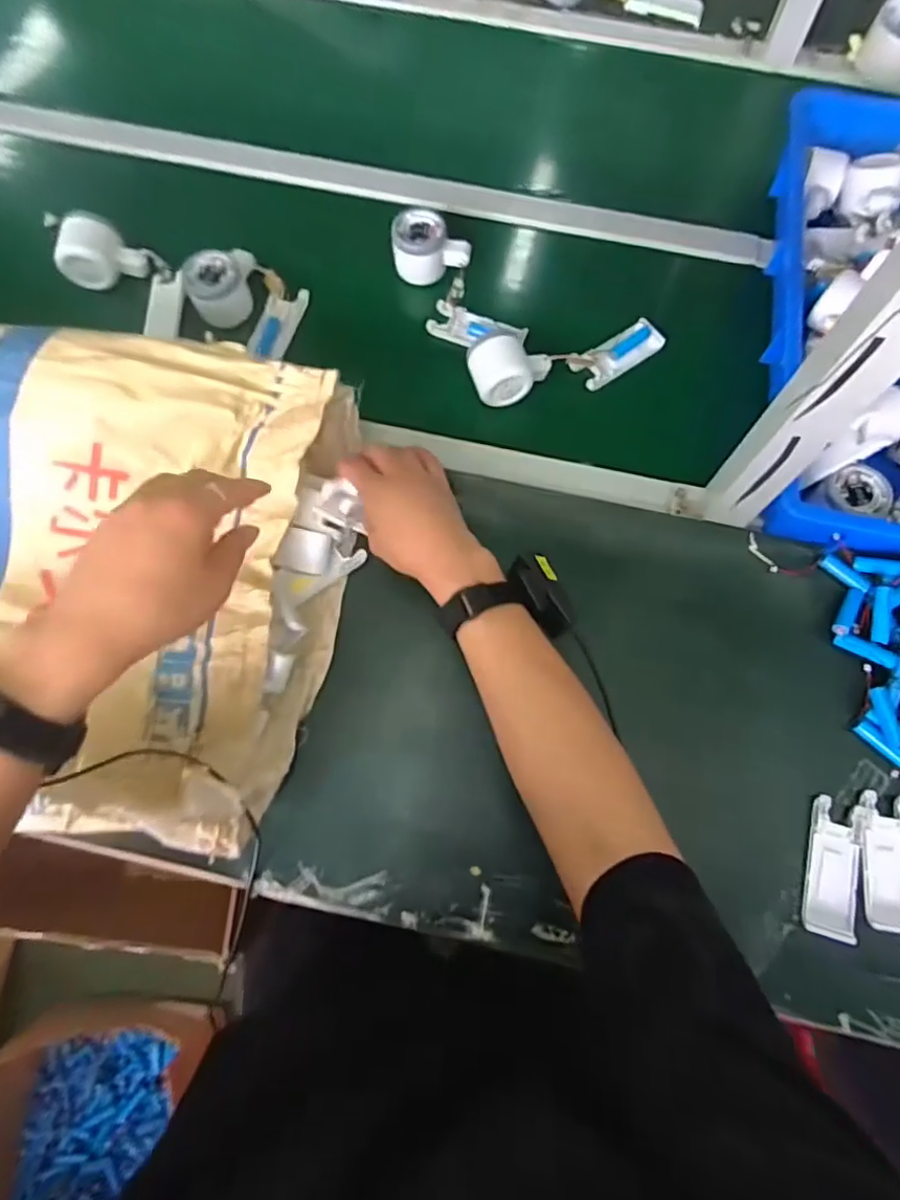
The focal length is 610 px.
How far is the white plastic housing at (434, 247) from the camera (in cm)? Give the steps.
Edge pixels: (391, 248), (471, 248)
Physical size ≈ 8.8 cm
Size in pixels = 471 - 391 = 80 px
Depth = focal length * physical size / size in pixels = 610 * 8.8 / 80 = 67.1 cm
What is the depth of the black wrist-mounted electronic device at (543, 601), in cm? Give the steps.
Edge pixels: (519, 555), (563, 635)
Physical size ≈ 7.2 cm
Size in pixels = sqrt((563 - 519)^2 + (635 - 555)^2) = 91 px
Depth = focal length * physical size / size in pixels = 610 * 7.2 / 91 = 48.3 cm
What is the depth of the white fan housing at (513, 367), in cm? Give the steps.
Edge pixels: (466, 364), (552, 364)
Physical size ≈ 8.9 cm
Size in pixels = 552 - 466 = 86 px
Depth = focal length * physical size / size in pixels = 610 * 8.9 / 86 = 63.1 cm
